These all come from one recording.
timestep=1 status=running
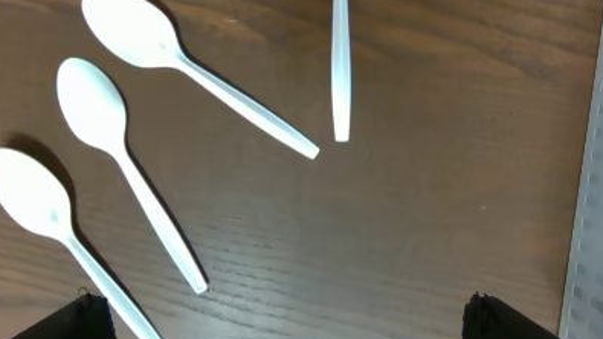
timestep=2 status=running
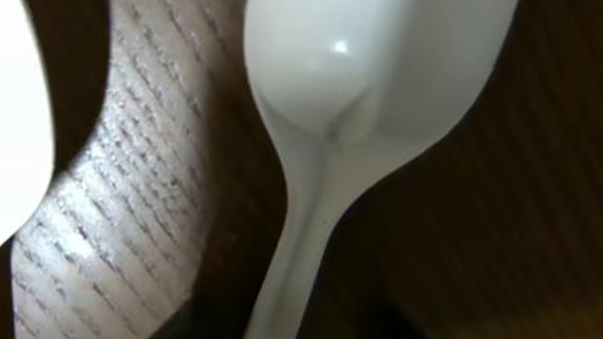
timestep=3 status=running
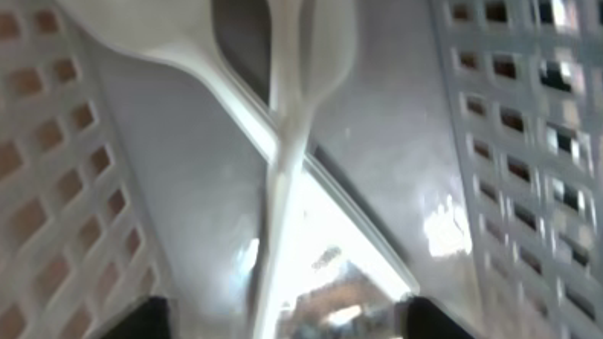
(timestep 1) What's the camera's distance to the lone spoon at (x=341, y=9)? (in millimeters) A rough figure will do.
301mm

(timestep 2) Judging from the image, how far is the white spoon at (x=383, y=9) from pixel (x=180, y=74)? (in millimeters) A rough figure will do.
31mm

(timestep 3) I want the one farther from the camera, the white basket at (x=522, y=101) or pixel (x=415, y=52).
Pixel (x=415, y=52)

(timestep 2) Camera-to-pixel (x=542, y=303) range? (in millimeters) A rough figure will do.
96mm

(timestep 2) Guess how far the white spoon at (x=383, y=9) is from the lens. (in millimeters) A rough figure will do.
67mm

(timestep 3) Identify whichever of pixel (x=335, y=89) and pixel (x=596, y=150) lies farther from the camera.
Pixel (x=335, y=89)

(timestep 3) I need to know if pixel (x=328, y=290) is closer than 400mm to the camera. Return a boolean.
True

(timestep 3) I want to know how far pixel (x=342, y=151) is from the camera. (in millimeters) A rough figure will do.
162mm

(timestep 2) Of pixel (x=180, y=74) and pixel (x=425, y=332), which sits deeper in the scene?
Pixel (x=425, y=332)

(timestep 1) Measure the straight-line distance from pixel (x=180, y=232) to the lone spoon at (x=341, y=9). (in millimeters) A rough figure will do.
171mm

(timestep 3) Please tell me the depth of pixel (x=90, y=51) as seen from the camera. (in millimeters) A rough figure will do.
146mm

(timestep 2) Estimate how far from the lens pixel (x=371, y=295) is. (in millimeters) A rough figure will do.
94mm

